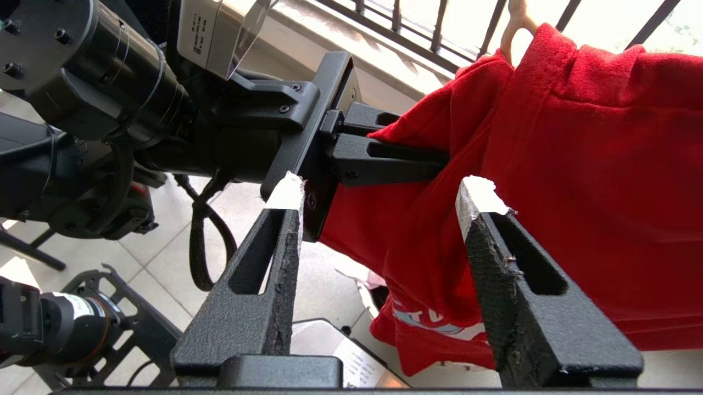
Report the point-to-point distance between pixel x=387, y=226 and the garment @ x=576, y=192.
4 inches
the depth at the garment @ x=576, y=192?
6 inches
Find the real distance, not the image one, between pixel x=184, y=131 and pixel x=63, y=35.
3 inches
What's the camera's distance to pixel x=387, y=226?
8 inches
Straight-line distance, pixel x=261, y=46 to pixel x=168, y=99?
56 inches
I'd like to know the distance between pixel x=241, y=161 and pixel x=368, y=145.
3 inches
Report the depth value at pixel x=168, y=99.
8 inches
